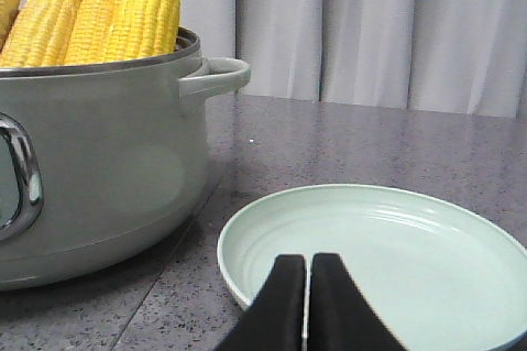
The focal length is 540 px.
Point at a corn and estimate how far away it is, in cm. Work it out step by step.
Position in the image: (40, 34)
Endpoints: (25, 1), (74, 21)
Apparent size = sqrt((74 - 25)^2 + (21 - 1)^2) = 53 px
Real size ≈ 4.0 cm
Distance = focal length * real size / apparent size = 540 * 4.0 / 53 = 40.8 cm
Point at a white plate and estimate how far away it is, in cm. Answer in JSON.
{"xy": [453, 285], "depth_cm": 34.4}
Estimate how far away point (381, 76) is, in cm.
77.9
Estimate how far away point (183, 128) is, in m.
0.347
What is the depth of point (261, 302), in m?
0.093
